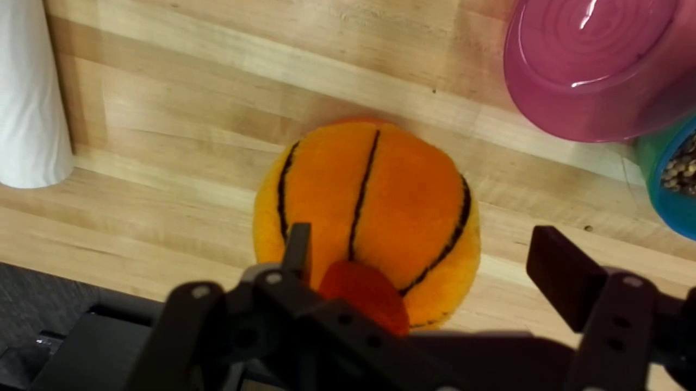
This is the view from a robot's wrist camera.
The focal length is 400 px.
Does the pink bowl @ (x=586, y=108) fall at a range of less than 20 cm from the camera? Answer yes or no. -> no
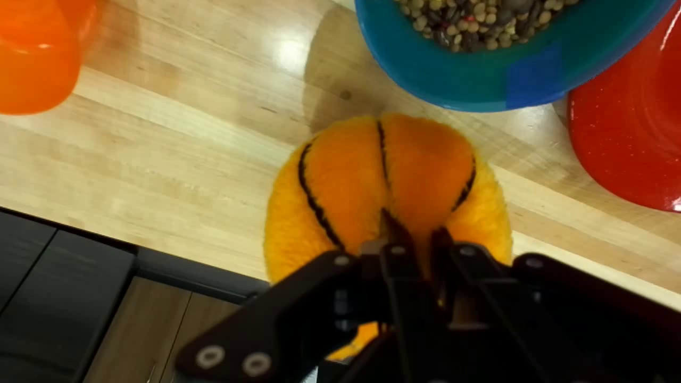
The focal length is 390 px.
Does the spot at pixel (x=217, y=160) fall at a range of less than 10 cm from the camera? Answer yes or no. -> no
